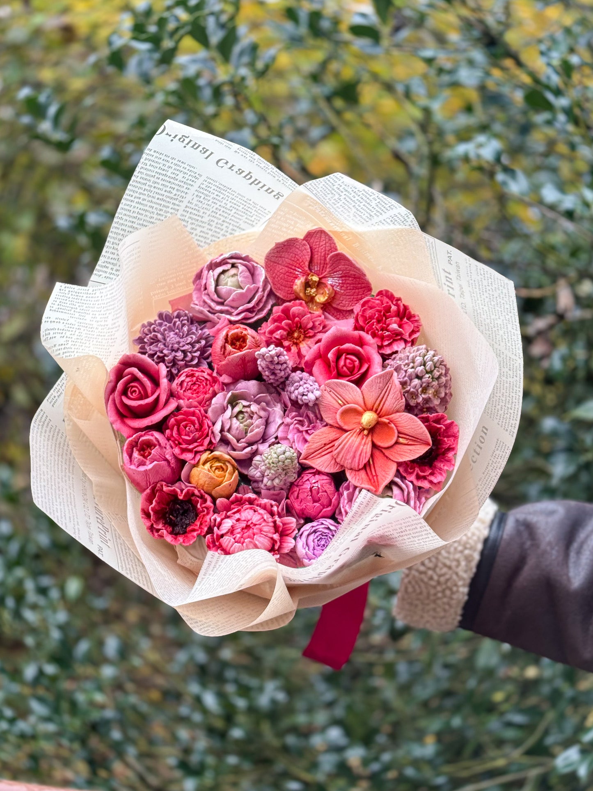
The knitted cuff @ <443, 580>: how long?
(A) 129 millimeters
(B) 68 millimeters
A
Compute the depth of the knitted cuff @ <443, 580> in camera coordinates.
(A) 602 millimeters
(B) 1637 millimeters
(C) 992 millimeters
C
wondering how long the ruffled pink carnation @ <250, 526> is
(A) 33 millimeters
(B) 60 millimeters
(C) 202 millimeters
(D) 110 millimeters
B
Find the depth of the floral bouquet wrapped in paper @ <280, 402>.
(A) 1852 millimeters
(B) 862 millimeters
B
